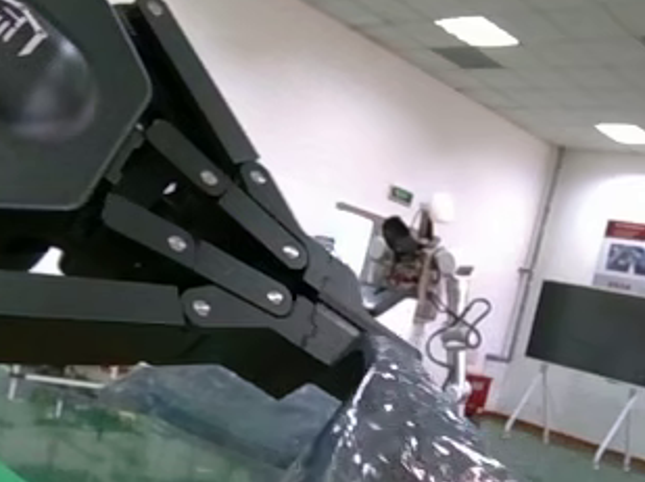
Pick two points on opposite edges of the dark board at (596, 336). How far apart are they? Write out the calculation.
Real size ≈ 88.2 cm
Endpoints: (588, 371), (608, 290)
Size in pixels = √((608 − 588)² + (371 − 290)²) = 83 px
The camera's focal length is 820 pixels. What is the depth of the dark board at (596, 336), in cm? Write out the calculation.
Distance from the camera = focal length × real size ÷ size in pixels = 820 × 88.2 ÷ 83 = 871.4 cm
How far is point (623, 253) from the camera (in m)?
9.699
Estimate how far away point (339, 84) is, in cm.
864.3
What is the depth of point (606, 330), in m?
8.588
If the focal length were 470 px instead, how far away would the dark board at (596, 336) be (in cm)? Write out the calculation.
Distance from the camera = focal length × real size ÷ size in pixels = 470 × 88.2 ÷ 83 = 499.4 cm
